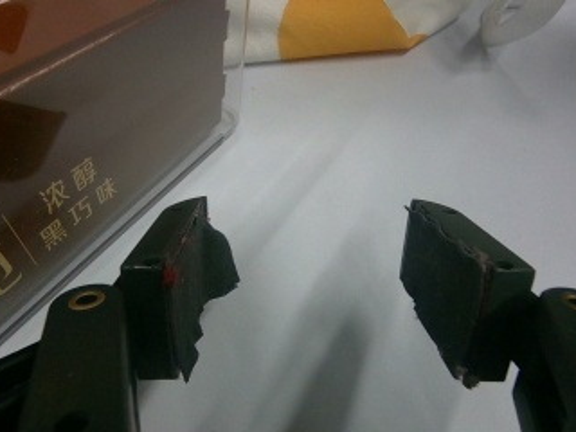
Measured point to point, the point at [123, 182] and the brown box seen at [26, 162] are 3.6 centimeters apart.
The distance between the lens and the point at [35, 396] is 4.6 centimeters.
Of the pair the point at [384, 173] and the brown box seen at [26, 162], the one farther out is the point at [384, 173].
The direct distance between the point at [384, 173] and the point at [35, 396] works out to 14.5 centimeters.
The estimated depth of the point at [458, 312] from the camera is 6.8 centimeters.
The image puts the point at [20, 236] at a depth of 8.9 centimeters.
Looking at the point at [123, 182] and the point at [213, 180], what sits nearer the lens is the point at [123, 182].
